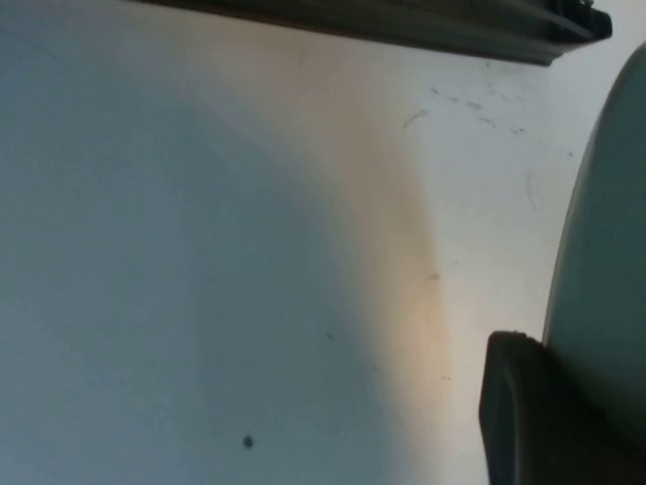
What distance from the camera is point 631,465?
85 mm

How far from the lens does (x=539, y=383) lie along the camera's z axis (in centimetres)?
9.3

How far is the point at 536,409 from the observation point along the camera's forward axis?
8.5 cm

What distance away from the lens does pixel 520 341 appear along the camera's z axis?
4.30 inches
